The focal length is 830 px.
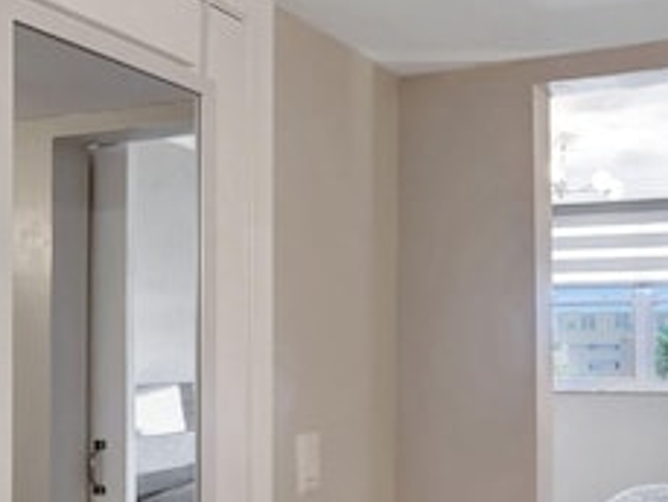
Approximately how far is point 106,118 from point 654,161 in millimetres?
3046

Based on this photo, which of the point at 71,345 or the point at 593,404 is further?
the point at 593,404

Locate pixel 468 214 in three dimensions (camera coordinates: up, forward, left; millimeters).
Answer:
(89, 2086, -342)

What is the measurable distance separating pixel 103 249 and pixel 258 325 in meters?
0.36

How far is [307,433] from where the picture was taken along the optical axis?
1.84 meters

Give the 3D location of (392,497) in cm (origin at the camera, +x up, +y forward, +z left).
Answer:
(-63, 210, -15)

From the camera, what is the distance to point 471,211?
208 cm

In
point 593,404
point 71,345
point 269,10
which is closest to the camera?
point 71,345

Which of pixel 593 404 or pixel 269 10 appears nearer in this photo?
pixel 269 10

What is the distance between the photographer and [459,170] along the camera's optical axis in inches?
83.2

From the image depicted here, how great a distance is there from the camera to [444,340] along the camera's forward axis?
2084 millimetres

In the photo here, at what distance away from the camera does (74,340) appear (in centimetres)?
140

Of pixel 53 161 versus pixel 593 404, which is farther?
pixel 593 404

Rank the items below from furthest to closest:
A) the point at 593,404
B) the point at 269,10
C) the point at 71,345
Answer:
the point at 593,404, the point at 269,10, the point at 71,345

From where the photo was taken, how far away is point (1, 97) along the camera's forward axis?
51.8 inches

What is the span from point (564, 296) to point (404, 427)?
3365 mm

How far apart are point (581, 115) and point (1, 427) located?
8.18ft

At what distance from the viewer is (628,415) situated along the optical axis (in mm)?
4817

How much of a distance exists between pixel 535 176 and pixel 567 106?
1156mm

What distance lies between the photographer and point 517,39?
1.90 metres

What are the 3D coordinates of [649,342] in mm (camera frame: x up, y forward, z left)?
(-554, 4845, -1938)

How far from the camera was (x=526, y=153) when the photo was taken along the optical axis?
2016 mm

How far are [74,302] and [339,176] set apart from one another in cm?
76
